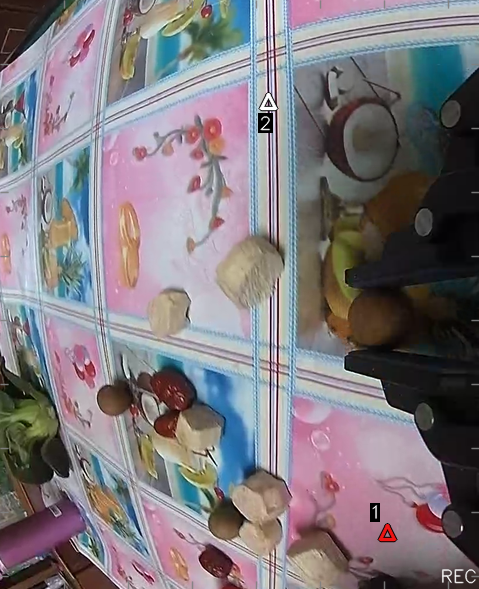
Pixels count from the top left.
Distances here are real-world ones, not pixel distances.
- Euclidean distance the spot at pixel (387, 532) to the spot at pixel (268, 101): 19.9 cm
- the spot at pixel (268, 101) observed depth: 13.8 cm
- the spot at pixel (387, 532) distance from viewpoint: 12.8 cm
